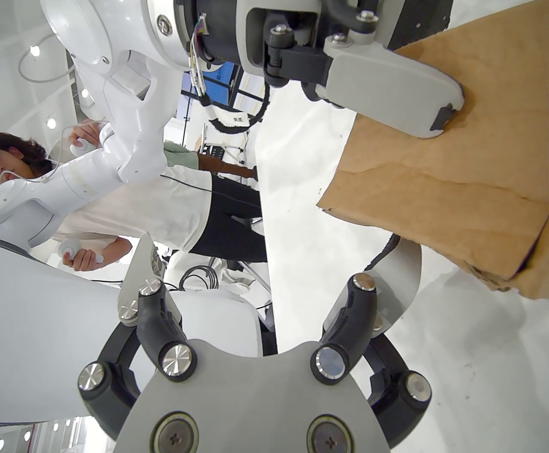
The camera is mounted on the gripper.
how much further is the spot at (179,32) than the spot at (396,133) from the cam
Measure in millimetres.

43mm

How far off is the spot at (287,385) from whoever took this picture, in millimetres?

54mm

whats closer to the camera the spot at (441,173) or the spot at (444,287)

the spot at (441,173)

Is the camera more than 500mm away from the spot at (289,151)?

no

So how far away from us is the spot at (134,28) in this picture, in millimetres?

130mm

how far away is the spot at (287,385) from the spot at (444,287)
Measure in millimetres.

119mm

